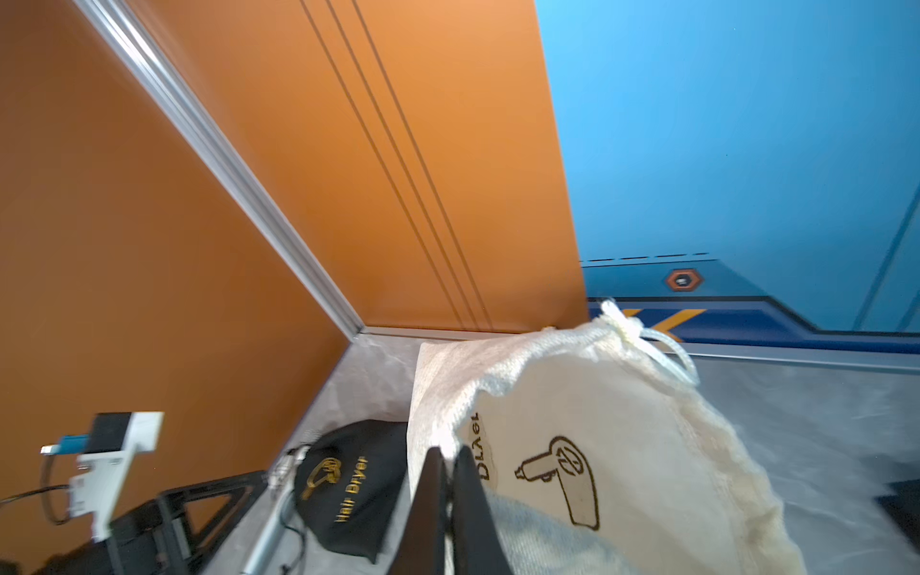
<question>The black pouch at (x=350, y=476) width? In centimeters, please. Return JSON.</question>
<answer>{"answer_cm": 17.7}</answer>
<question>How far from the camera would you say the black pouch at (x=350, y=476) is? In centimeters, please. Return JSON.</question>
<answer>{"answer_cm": 49.6}</answer>
